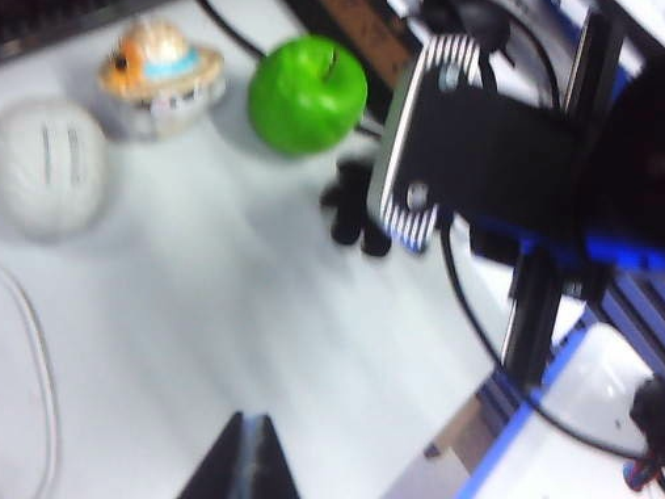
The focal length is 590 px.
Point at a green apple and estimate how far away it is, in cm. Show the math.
Position in the image: (307, 92)
Edges: (263, 138), (348, 53)
Size in pixels = √((348 - 263)² + (138 - 53)²) = 120 px
Real size ≈ 8.2 cm
Depth = focal length × real size / size in pixels = 590 × 8.2 / 120 = 40.3 cm
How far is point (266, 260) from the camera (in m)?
0.377
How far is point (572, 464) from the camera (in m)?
0.418
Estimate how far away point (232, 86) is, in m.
0.439
